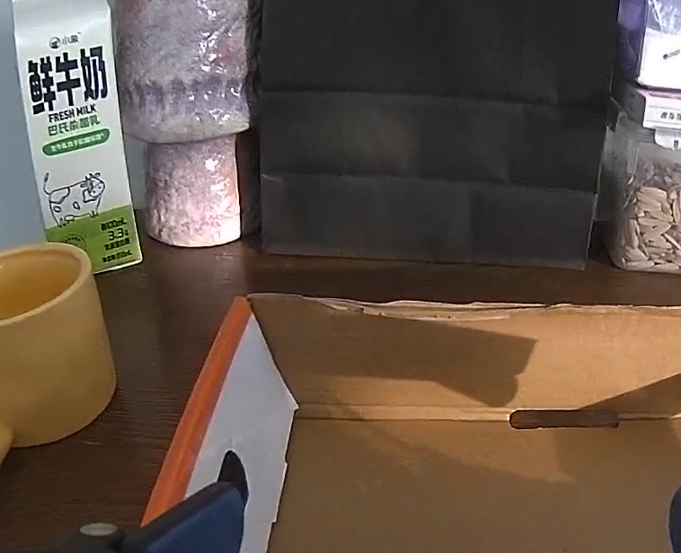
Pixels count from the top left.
[request] Between the surface at 331,315 and the surface at 196,221, which is nearer the lens?
[reply] the surface at 331,315
[request] Camera-to-surface at 495,512 range in inches? No need to be exact. Spell it out.
[reply] eleven inches
[request] distance from camera to the surface at 42,20 in inches? No need to be exact. Spell it out.
[reply] sixteen inches
[request] Checking: how far is the surface at 331,315 from the surface at 196,221 in inches? No need to be exact. Spell it out.
[reply] ten inches
[request] From where the camera stands, is the surface at 19,162 or the surface at 260,439 closer?
[reply] the surface at 260,439
[request] How far from the camera would you say the surface at 366,8 is in inches? No need to be exact. Spell it out.
[reply] eighteen inches
